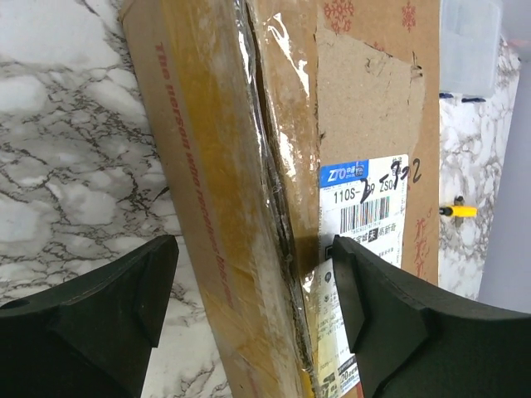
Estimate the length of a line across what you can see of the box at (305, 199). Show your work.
True size: about 17.6 cm
Edges: (173, 199), (436, 199)
Apparent size = 436 - 173 = 263 px
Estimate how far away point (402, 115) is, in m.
0.174
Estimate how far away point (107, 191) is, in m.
0.202
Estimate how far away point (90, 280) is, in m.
0.091
